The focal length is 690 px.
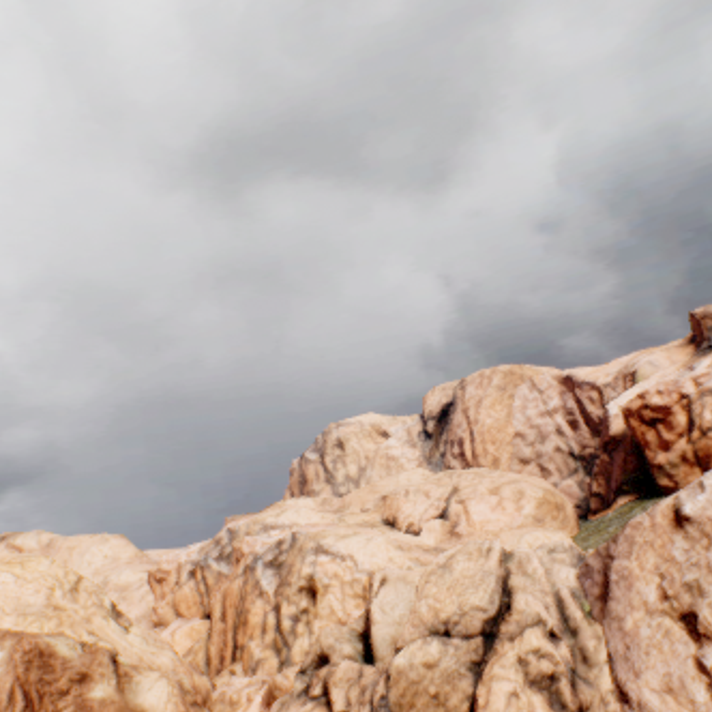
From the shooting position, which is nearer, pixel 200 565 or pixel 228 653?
pixel 228 653

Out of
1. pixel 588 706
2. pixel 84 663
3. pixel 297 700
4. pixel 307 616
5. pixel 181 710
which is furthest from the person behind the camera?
pixel 307 616

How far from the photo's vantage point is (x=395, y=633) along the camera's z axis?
60.0 ft

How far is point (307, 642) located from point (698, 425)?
4300 centimetres

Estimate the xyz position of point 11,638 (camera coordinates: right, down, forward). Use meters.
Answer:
(-18.43, 15.57, 38.33)

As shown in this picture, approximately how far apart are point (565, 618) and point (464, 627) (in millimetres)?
2556

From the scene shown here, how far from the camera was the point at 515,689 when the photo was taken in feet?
43.9

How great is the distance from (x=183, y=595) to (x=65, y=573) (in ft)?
102

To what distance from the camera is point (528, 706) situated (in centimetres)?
1299

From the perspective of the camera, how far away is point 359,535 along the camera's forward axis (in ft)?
211

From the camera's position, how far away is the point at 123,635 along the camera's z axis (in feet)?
164

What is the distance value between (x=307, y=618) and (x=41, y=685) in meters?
26.2

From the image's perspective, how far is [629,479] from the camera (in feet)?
250

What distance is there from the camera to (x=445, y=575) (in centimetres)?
1632

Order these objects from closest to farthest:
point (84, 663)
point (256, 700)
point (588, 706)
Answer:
point (588, 706) → point (84, 663) → point (256, 700)

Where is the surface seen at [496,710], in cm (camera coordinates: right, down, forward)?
(290, 729, 1330)

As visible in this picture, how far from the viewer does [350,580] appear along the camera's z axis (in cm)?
5978

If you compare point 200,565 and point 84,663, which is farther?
point 200,565

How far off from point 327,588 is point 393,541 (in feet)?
26.9

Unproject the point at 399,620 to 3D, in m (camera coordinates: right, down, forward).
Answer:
(1.30, 7.45, 18.56)

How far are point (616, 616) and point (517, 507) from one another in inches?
2317

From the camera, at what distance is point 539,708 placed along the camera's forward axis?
42.0 ft

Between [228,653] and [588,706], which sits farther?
[228,653]
